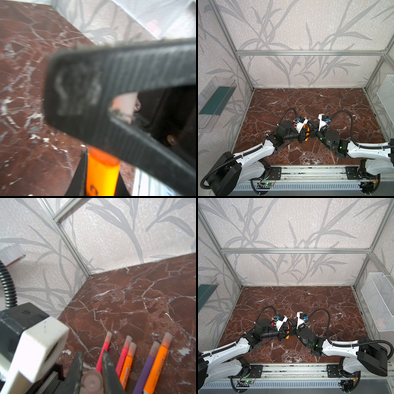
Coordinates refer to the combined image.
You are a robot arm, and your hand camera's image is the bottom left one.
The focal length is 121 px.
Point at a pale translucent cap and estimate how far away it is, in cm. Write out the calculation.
Position in the image: (91, 382)
Edge pixels: (81, 381), (103, 381)
Size in the image = 103 - 81 = 22 px
Real size ≈ 1.2 cm
Distance = focal length × real size / size in the image = 121 × 1.2 / 22 = 6.6 cm
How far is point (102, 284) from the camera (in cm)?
64.9
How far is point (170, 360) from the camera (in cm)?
25.3
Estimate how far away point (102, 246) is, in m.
0.692
